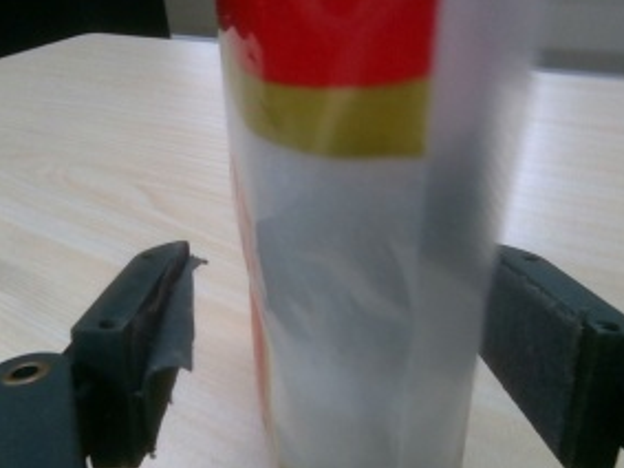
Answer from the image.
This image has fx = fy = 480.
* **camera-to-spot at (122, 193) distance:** 31.4 cm
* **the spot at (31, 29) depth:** 106.8 cm
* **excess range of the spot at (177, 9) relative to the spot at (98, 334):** 165.2 cm
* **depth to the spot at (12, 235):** 27.9 cm
